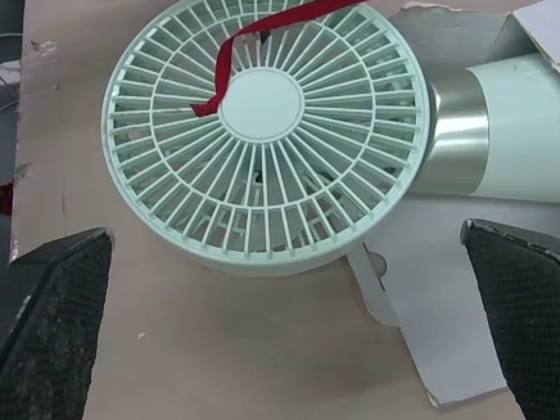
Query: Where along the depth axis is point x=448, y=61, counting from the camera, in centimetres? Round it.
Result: 27 cm.
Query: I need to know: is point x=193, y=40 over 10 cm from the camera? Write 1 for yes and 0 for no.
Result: 1
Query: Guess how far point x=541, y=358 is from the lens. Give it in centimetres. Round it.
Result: 8 cm.
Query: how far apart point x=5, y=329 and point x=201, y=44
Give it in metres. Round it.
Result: 0.20 m.
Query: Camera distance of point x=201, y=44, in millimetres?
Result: 234 mm.
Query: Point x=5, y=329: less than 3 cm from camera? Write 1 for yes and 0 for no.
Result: 0
